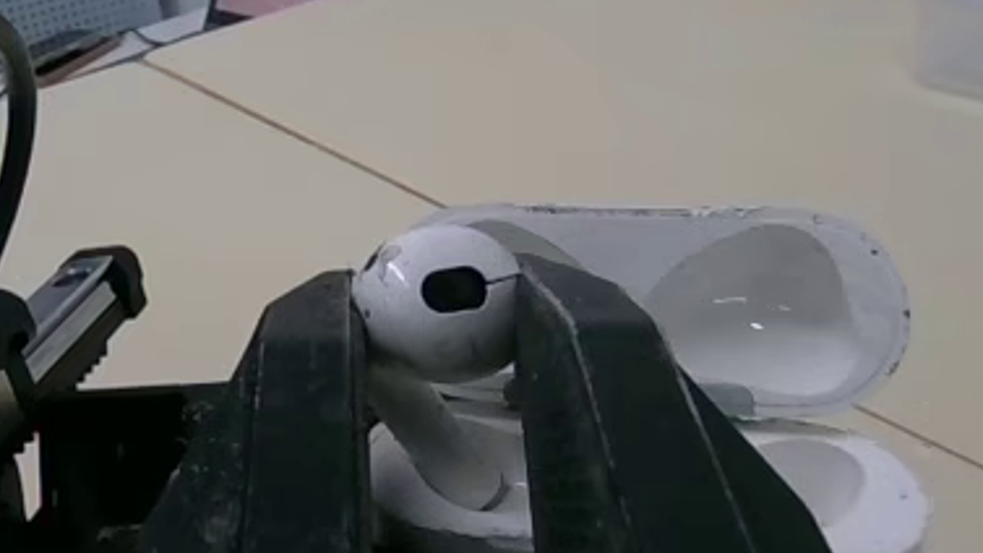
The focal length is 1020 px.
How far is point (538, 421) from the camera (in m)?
0.08
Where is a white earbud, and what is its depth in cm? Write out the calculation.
Pixel: (436, 290)
Edges: (423, 476), (438, 226)
Size in the image = √((438 − 423)² + (476 − 226)²) = 250 px
Actual size ≈ 2.4 cm
Distance = focal length × actual size / size in the image = 1020 × 2.4 / 250 = 9.8 cm
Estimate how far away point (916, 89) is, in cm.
51.3
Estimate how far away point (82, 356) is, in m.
0.15
